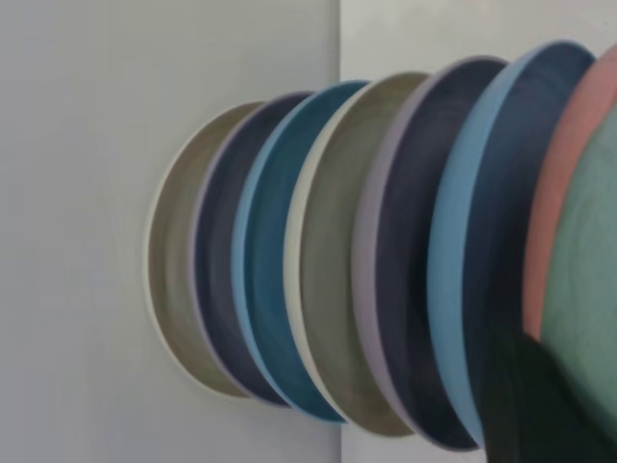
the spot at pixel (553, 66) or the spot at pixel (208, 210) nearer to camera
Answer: the spot at pixel (553, 66)
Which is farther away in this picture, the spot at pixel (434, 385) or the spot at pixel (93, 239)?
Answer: the spot at pixel (93, 239)
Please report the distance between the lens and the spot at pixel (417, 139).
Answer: 262 mm
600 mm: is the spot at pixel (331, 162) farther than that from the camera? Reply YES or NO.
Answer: NO
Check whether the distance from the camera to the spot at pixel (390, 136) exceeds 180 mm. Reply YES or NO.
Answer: YES
